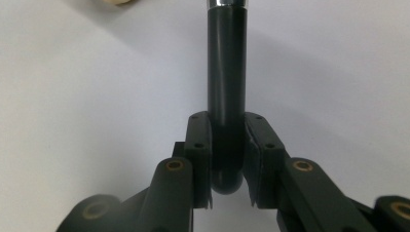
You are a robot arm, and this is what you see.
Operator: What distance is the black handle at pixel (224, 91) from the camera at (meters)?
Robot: The camera is 0.077 m from the black handle at pixel (224, 91).
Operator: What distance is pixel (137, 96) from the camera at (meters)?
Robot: The camera is 0.168 m from pixel (137, 96).
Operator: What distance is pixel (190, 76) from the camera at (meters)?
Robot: The camera is 0.166 m from pixel (190, 76).
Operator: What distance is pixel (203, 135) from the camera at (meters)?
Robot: The camera is 0.077 m from pixel (203, 135).
